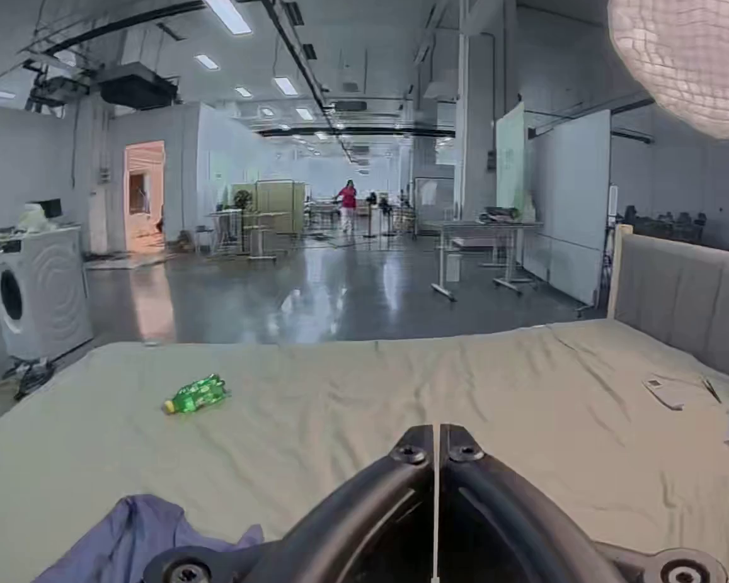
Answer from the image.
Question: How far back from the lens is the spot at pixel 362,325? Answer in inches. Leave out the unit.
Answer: 111.2

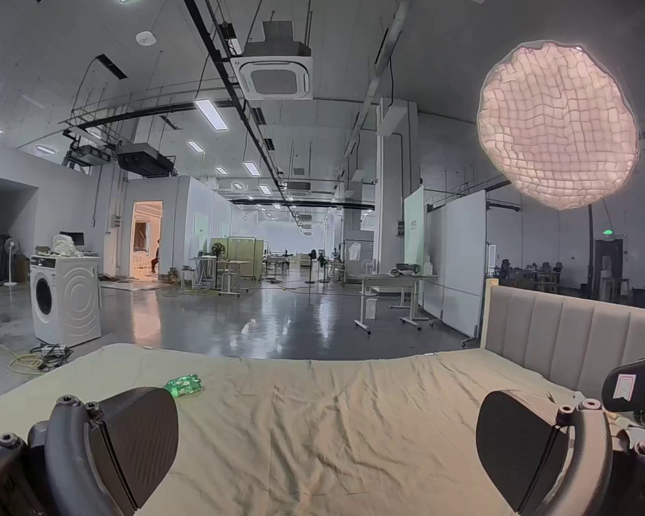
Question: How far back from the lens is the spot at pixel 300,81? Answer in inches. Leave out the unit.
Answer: 122.2

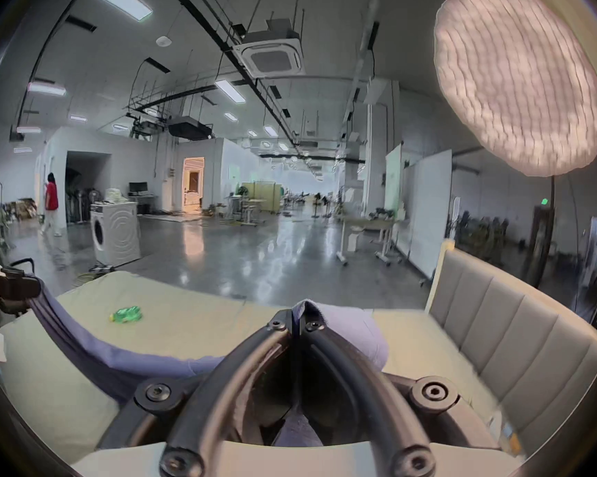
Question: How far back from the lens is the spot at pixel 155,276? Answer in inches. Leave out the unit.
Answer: 80.5

